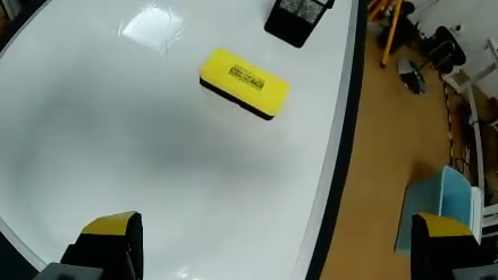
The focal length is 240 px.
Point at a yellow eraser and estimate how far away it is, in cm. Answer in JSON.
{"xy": [229, 75], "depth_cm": 29.0}
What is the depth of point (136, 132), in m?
0.243
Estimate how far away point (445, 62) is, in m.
1.412
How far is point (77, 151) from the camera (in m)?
0.205
